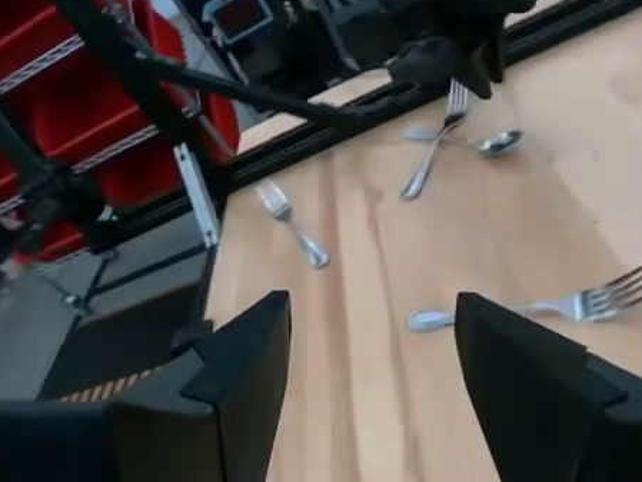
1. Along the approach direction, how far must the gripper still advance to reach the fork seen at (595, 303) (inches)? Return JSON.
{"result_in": 8.1}
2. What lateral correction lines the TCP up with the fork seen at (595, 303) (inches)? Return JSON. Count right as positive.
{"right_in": 7.3}
